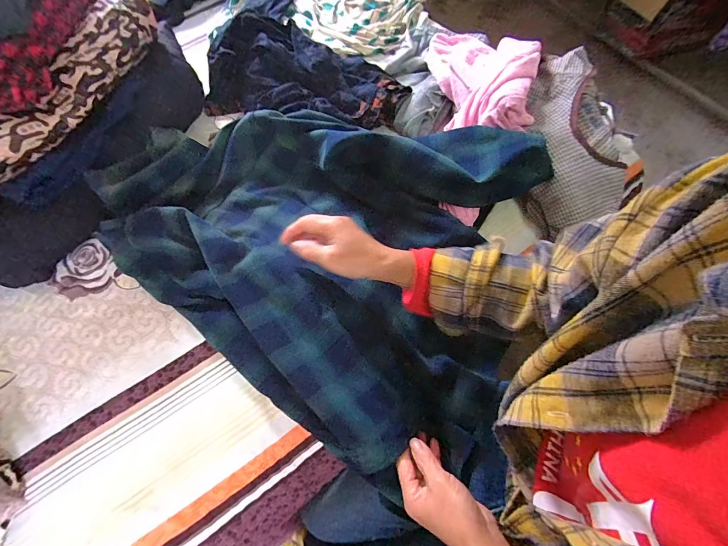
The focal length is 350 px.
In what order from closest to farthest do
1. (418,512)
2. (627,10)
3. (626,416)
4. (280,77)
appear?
1. (626,416)
2. (418,512)
3. (280,77)
4. (627,10)

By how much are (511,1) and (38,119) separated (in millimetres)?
2604

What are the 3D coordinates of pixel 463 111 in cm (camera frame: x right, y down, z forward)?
(17.3, -28.0, 60.5)

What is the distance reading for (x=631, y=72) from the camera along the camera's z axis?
1.64 metres

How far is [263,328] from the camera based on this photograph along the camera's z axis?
1.467ft

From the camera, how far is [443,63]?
2.187ft

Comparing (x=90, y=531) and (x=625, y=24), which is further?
(x=625, y=24)

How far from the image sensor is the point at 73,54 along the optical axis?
20.15 inches

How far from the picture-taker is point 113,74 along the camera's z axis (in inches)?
21.42

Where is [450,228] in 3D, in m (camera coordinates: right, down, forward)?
(0.130, -0.066, 0.524)

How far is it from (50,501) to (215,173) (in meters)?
0.50

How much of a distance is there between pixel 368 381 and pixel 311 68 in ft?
1.92

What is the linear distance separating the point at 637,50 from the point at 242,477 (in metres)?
2.23

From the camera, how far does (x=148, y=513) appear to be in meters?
0.43

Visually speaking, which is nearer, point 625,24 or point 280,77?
point 280,77

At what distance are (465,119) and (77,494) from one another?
0.77 meters

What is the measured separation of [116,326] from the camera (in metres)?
0.52

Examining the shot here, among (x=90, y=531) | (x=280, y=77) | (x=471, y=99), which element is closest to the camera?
(x=90, y=531)

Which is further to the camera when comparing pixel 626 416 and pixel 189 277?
pixel 189 277

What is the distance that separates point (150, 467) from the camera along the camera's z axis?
0.45m

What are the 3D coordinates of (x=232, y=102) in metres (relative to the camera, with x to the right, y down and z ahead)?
(-0.265, -0.342, 0.702)

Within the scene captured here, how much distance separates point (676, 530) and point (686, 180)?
0.677 feet

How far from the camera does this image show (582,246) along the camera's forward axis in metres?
0.34
